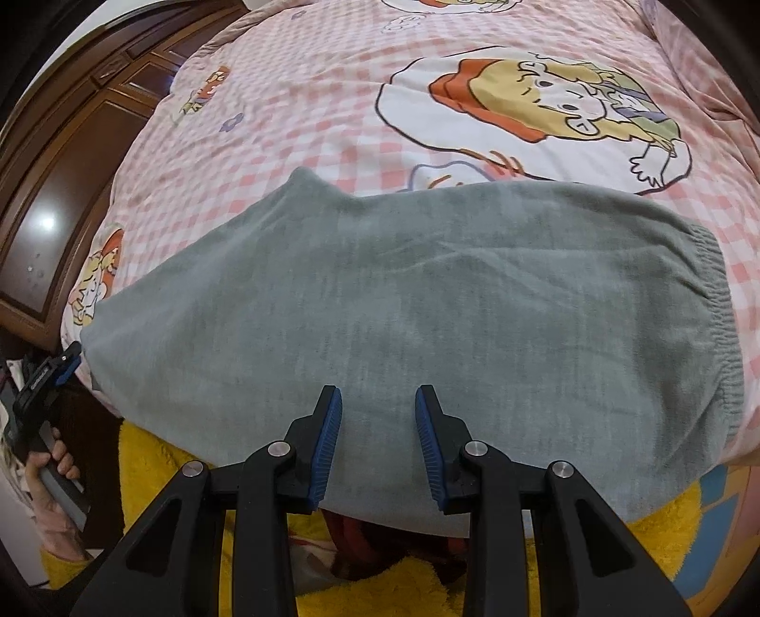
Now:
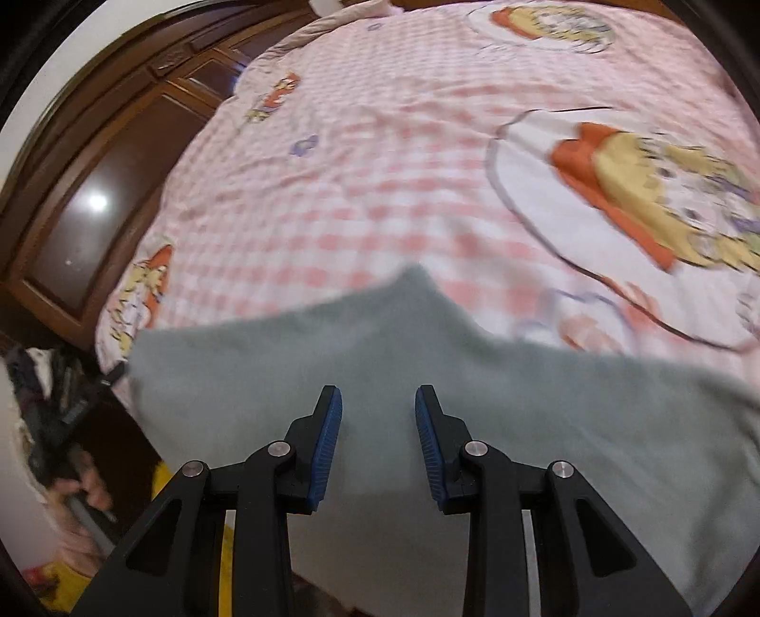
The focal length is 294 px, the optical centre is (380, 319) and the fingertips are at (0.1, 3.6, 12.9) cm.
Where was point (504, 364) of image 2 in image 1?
[368, 211]
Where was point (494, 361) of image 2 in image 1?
[363, 213]
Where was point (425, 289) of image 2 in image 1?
[311, 180]
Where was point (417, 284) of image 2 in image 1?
[304, 177]
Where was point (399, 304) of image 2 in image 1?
[290, 193]
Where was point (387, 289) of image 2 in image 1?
[282, 187]
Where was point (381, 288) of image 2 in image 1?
[280, 192]
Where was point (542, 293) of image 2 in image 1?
[408, 169]
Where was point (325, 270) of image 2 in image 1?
[243, 199]
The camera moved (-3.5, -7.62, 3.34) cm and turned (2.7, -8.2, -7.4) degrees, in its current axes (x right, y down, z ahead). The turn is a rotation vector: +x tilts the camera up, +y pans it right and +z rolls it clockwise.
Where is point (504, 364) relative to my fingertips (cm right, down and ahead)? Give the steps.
Match in image 1: (368, 211)
Lens distortion: small
With the camera's turn undone = (368, 211) rotated by (-2.7, 8.2, 7.4) degrees = (423, 228)
Shift in y = 228 - 364 = -136 px
Pixels from centre = 228 - 319 = -91 px
Depth = (focal length * move down - pixels from centre * move ahead) / shift = (294 * (-7.62) - (-91) * 3.34) / (-136) = (-2240.28 - (-303.94)) / (-136) = -1936.34 / (-136) = 14.2 cm
Right of the camera ≈ 6.5 cm
Down from the camera ≈ 2.4 cm
Offset = (right, down, depth) - fingertips = (6.5, 2.4, 14.2) - (0.1, 3.6, 12.9) = (6.4, -1.2, 1.3) cm
Between the fingers? no
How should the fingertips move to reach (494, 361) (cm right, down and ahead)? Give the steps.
Match in image 1: (363, 213)
Lens distortion: small
With the camera's turn undone = (363, 213) rotated by (-2.7, 8.2, 7.4) degrees = (418, 229)
Shift in y = 229 - 361 = -132 px
Pixels from centre = 229 - 319 = -90 px
Depth = (focal length * move down - pixels from centre * move ahead) / shift = (294 * (-7.62) - (-90) * 3.34) / (-132) = (-2240.28 - (-300.6)) / (-132) = -1939.68 / (-132) = 14.7 cm
Right of the camera ≈ 6.1 cm
Down from the camera ≈ 2.2 cm
Offset = (right, down, depth) - fingertips = (6.1, 2.2, 14.7) - (0.1, 3.6, 12.9) = (6.0, -1.4, 1.8) cm
Between the fingers? no
